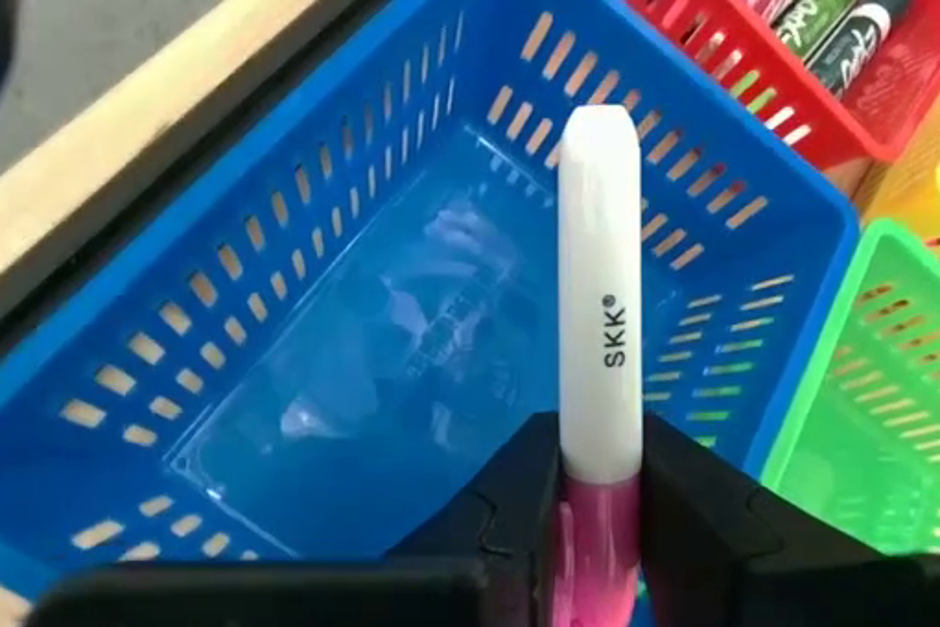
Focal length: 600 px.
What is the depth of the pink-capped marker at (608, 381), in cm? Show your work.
Physical size ≈ 1.1 cm
Edges: (559, 380), (642, 382)
Size in pixels = √((642 - 559)² + (382 - 380)²) = 83 px
Distance = focal length · physical size / size in pixels = 600 · 1.1 / 83 = 8.0 cm
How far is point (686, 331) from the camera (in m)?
0.175
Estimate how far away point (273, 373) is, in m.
0.143
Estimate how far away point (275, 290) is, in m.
0.135
